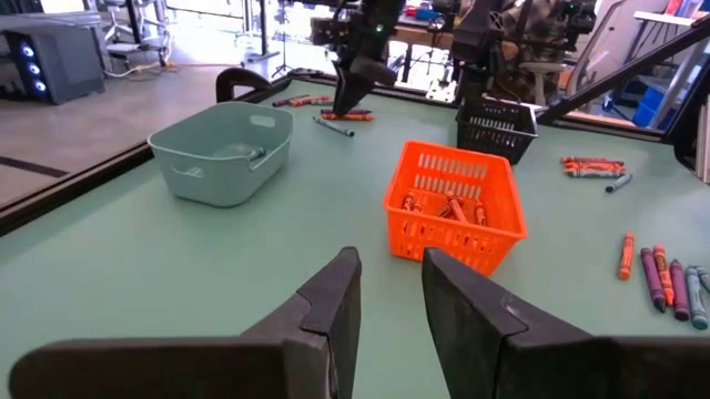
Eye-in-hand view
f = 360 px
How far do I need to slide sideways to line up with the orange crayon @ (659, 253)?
Just about 302 millimetres right.
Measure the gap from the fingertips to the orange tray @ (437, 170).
My estimate: 325 millimetres.
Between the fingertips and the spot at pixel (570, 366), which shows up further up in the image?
In the image, the fingertips appear further up.
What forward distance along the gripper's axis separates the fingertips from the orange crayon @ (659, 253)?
233 millimetres more.
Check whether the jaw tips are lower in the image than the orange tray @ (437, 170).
Yes.
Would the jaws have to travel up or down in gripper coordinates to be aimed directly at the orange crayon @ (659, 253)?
It's down in the gripper's frame.
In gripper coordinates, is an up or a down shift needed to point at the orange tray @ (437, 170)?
You'd move down.
